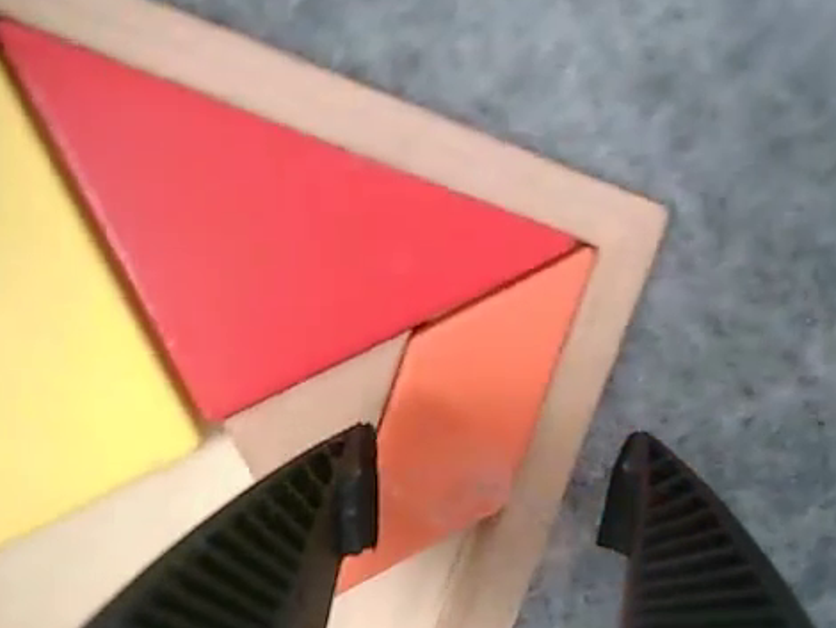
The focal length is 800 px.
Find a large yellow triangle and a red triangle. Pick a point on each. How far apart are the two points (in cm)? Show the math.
Large yellow triangle: pixel (25, 397), depth ≈ 12.6 cm
Red triangle: pixel (280, 253), depth ≈ 12.9 cm
Gap in the image plane ≈ 4.5 cm
Depth gap = 12.9 - 12.6 = 0.3 cm
Total distance = sqrt(gap in the image plane^2 + depth gap^2) = sqrt(4.5^2 + 0.3^2) = 4.5 cm
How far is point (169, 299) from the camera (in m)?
0.127
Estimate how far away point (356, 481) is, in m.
0.115
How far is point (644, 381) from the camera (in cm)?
15.1
